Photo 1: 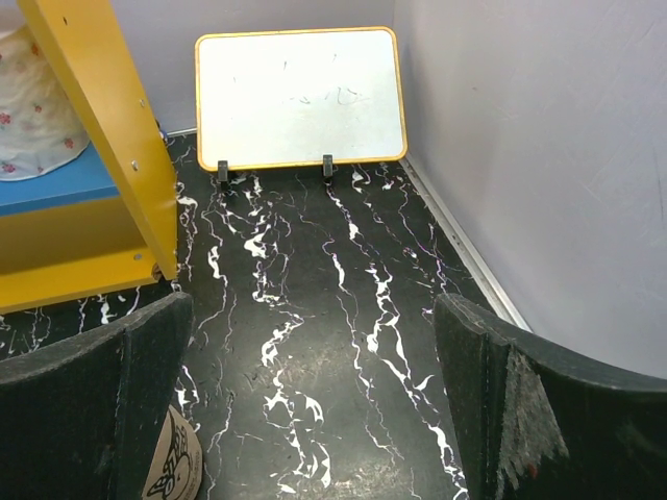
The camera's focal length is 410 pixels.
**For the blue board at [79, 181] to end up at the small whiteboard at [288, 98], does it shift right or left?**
right

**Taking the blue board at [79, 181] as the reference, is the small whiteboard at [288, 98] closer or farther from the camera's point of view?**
farther

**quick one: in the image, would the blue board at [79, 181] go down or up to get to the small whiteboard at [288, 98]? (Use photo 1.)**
up

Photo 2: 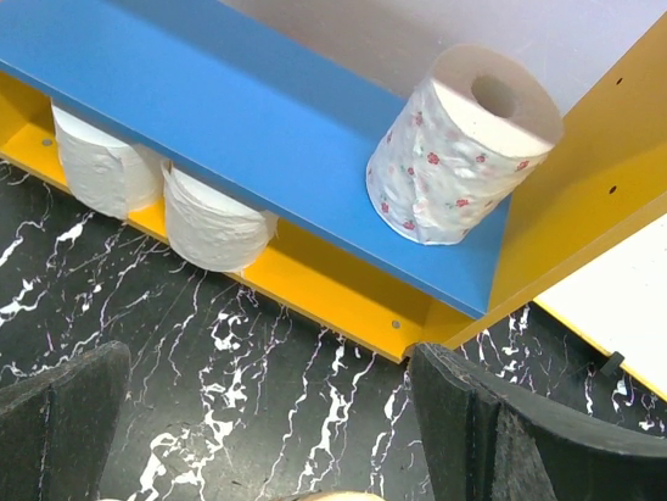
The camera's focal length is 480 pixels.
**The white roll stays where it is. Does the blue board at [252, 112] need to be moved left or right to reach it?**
right

